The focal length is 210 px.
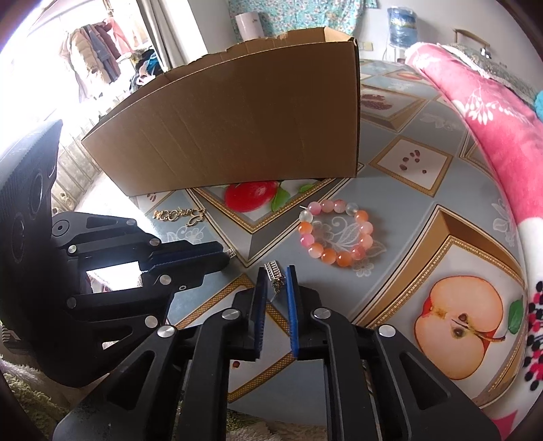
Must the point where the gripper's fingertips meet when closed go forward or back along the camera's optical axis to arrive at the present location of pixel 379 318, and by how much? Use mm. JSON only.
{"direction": "back", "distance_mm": 27}

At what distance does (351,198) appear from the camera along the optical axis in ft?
0.510

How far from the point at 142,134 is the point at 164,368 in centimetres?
18.1

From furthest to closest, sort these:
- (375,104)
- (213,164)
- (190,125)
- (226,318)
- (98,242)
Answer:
(375,104) → (213,164) → (190,125) → (98,242) → (226,318)

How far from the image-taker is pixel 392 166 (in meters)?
0.163

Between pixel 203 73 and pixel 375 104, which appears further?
pixel 375 104

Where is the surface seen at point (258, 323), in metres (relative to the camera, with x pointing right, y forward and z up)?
(-0.007, 0.076, -0.040)

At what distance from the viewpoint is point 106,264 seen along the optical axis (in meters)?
0.103

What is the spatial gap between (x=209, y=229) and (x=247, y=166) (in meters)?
0.063

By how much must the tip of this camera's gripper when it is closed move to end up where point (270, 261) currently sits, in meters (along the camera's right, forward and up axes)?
(-0.005, 0.012, 0.010)

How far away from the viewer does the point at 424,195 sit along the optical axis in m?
0.136

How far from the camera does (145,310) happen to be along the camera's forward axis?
0.292 ft

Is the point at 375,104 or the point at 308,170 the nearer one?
the point at 308,170

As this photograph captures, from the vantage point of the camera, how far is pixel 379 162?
0.170 metres

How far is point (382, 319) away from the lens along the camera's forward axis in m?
0.101

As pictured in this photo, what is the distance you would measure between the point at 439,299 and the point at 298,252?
0.101 m

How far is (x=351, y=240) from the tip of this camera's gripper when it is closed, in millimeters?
56

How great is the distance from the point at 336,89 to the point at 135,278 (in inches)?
8.69

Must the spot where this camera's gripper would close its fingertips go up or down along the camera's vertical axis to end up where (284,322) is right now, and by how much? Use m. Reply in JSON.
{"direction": "down", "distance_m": 0.023}

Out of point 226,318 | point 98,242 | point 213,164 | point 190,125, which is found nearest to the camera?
point 226,318

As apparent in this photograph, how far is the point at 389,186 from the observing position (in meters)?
0.152

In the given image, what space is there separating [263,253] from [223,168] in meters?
0.086

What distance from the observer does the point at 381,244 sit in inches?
5.01

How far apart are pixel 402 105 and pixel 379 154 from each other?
0.132m

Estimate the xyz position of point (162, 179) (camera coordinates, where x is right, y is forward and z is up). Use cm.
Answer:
(-12.6, 20.2, 4.8)

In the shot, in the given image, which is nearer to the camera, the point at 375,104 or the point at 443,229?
the point at 443,229

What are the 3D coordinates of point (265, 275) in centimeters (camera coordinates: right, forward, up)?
(-0.6, 11.2, -2.9)
